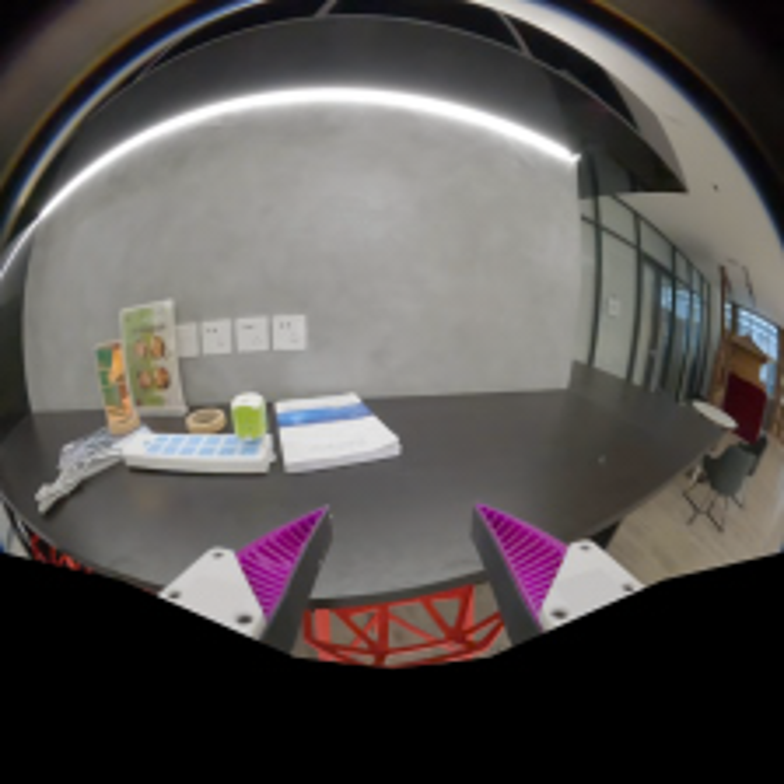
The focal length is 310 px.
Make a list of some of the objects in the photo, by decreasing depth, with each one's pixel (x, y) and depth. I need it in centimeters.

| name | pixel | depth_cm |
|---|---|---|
| white wall socket | [288, 330] | 74.9 |
| white wall socket | [253, 334] | 72.8 |
| white wall socket | [215, 334] | 70.0 |
| white wall socket | [187, 341] | 68.3 |
| tape roll | [204, 421] | 65.0 |
| white paper stack | [320, 432] | 60.0 |
| green and white box | [145, 330] | 59.7 |
| green and white box | [250, 407] | 48.2 |
| white power strip | [173, 453] | 44.6 |

